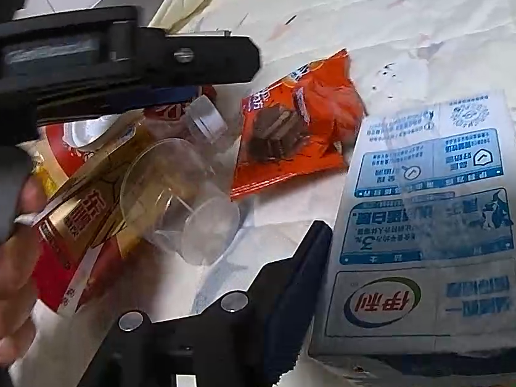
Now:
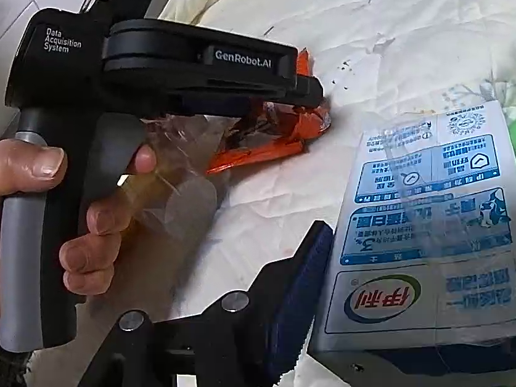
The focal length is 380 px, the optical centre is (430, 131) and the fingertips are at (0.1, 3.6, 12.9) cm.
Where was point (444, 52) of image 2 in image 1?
[503, 65]
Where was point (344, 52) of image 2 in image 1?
[384, 54]
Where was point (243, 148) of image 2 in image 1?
[272, 160]
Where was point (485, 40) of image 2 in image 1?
out of view
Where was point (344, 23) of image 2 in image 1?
[380, 20]
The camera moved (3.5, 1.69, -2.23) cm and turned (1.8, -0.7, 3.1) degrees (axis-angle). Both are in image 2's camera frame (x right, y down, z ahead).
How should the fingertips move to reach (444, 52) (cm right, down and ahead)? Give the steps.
In image 1: (503, 65)
Lens distortion: small
With the camera's turn undone = (503, 65) rotated by (-1.8, 0.7, -3.1) degrees = (504, 73)
Disparity in x = 504 − 444 = 60 px
Pixels from centre = 504 − 430 = 74 px
Depth = (focal length × move right − pixels from centre × move ahead) ÷ disparity = (380 × 3.5 − 74 × (-2.23)) ÷ 60 = (1330 − (-165.02)) ÷ 60 = 1495.02 ÷ 60 = 24.9 cm
Right of the camera = (x − centre x) × depth ÷ focal length = (444 − 430) × 24.9 ÷ 380 = 0.9 cm
Down from the camera = (y − centre y) × depth ÷ focal length = (52 − 131) × 24.9 ÷ 380 = -5.2 cm
From the fingertips = (right, down, depth) − fingertips = (0.9, -5.2, 24.9) − (0.1, 3.6, 12.9) = (0.8, -8.8, 12.0) cm
Would closing now pinch that exact spot? no
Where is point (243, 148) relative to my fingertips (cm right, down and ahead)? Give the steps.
In image 1: (272, 160)
Lens distortion: too large to triangulate
Depth by eye ≈ 21.9 cm
Right of the camera ≈ -11.7 cm
Down from the camera ≈ 1.1 cm
From the fingertips = (right, down, depth) − fingertips = (-11.7, 1.1, 21.9) − (0.1, 3.6, 12.9) = (-11.8, -2.5, 9.0) cm
Would closing now pinch that exact spot? no
